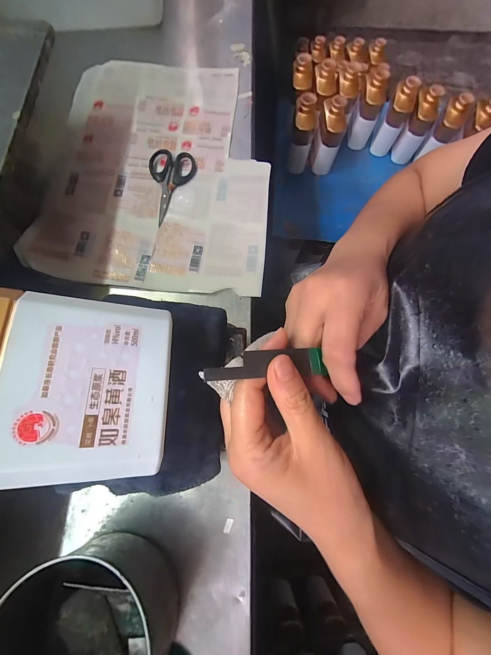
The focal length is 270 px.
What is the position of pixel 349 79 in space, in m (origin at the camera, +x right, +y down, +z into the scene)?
(0.280, -0.667, 0.728)

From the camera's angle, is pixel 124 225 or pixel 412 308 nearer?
pixel 412 308

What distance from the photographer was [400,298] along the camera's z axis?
0.669ft

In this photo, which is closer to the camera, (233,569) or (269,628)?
(233,569)

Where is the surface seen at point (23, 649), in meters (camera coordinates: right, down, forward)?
(-0.203, 0.294, 0.248)

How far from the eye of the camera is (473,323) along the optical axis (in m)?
0.17

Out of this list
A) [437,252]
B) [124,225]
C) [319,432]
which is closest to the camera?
[319,432]

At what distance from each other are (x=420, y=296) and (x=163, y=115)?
1.556ft

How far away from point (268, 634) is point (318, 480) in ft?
2.10

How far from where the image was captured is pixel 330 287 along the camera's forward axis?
0.18 metres

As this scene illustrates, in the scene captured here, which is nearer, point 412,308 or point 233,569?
point 412,308

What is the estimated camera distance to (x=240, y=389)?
0.519 feet

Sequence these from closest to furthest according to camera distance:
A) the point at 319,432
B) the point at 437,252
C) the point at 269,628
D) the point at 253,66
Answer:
the point at 319,432 < the point at 437,252 < the point at 253,66 < the point at 269,628

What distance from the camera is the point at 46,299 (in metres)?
0.17

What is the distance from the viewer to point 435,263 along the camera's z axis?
7.10 inches

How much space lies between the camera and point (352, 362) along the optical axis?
0.16 meters

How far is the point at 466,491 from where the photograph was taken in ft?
0.47

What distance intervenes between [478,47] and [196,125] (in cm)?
170.7

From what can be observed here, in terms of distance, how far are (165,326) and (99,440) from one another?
0.08 meters

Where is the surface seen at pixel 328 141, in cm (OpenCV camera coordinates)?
(22.5, -50.3, 73.3)

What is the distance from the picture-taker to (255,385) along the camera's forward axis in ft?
0.52

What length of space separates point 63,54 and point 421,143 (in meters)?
0.87

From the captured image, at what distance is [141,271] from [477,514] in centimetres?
38.3
